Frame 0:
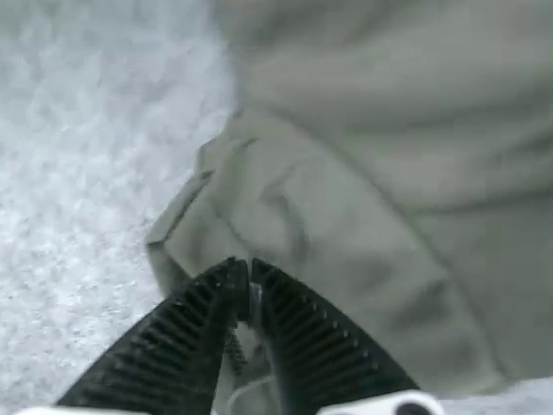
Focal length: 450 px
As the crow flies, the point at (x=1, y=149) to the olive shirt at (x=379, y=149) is 11.4 cm.
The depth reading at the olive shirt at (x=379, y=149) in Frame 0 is 13.8 cm.
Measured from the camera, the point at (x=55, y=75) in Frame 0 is 12.8 cm away.
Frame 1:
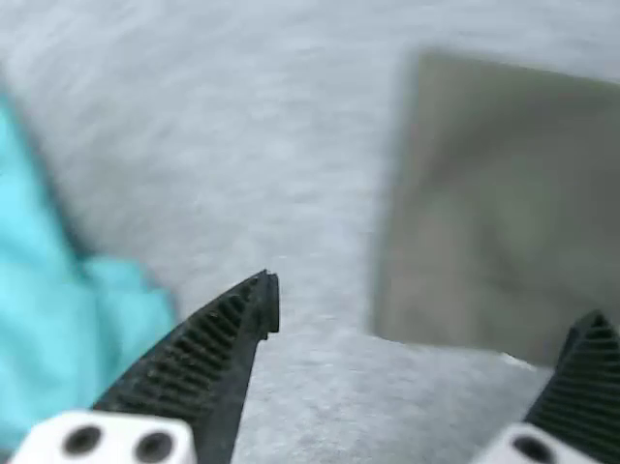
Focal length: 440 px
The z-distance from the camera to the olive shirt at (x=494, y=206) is 24.5 cm.
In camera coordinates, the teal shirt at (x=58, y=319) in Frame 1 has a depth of 24.9 cm.
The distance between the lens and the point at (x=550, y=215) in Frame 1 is 24.6 cm.
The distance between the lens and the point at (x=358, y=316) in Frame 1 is 26.1 cm.
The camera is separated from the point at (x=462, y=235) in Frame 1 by 24.8 cm.
